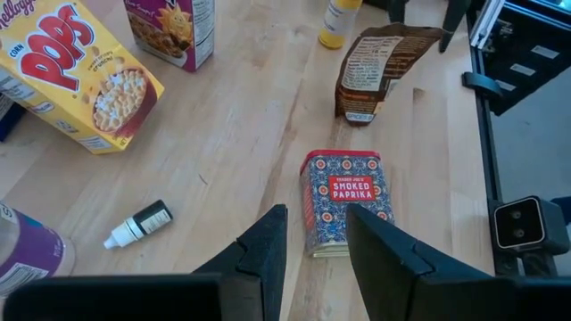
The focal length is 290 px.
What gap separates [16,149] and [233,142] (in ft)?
0.580

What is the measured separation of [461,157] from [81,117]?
14.61 inches

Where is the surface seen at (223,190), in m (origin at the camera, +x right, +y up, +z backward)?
(-0.057, -0.024, -0.256)

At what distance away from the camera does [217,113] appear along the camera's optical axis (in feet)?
0.960

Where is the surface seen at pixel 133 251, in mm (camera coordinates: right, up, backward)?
(-118, -67, -218)

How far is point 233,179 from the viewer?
263 mm

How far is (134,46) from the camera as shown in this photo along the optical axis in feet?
1.021

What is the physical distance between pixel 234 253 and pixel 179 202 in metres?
0.192

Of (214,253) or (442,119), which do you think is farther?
(442,119)

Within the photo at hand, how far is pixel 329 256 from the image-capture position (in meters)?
0.243

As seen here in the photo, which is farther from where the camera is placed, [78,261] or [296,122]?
[296,122]

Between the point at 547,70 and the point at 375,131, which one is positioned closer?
the point at 375,131

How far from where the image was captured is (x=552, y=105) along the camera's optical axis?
1901 millimetres

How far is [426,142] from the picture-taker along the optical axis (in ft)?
1.089

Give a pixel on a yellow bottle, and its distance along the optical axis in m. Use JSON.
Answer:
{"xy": [337, 21], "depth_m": 0.341}

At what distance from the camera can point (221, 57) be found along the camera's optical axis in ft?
1.081

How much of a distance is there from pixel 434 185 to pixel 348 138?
0.339 ft

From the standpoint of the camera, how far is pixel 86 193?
0.231m
